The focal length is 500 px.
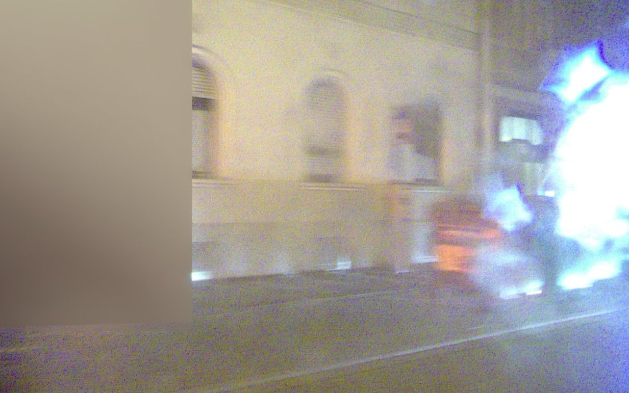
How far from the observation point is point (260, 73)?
882cm

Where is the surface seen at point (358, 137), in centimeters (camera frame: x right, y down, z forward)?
(87, -113, 1029)

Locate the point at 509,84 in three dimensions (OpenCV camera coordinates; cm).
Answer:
(476, -266, 1304)

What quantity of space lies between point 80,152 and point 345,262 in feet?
17.3

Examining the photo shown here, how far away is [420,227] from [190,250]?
541 centimetres

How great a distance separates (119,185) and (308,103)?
4102 mm

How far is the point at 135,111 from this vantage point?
24.4ft

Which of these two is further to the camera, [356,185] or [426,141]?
[426,141]

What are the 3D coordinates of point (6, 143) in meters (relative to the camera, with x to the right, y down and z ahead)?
(-4.33, -0.72, 6.59)

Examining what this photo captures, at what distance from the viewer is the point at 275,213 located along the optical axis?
900 centimetres

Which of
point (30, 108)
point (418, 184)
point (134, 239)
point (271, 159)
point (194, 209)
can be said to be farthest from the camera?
point (418, 184)

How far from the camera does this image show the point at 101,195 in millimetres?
7107

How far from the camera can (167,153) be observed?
8186 millimetres

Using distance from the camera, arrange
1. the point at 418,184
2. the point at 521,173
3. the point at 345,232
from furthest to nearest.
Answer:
1. the point at 521,173
2. the point at 418,184
3. the point at 345,232

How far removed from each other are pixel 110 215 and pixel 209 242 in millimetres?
1697

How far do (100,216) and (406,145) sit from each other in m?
5.84

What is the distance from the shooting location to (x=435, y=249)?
7297 millimetres

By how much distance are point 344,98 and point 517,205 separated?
457cm

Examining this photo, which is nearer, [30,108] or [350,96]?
[30,108]

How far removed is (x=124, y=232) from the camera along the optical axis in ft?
23.9

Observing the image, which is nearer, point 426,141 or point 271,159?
point 271,159

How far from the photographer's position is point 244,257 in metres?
8.57

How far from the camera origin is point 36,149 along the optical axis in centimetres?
662
